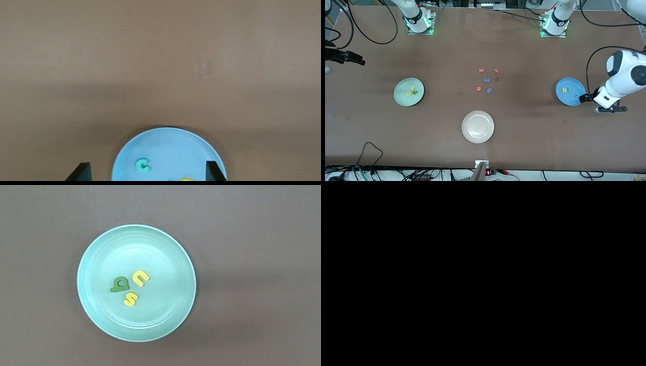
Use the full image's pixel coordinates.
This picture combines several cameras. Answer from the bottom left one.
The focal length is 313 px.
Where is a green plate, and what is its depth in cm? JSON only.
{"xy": [151, 263], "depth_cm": 52.5}
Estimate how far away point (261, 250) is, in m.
0.524
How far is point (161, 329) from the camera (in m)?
0.541
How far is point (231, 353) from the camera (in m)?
0.567
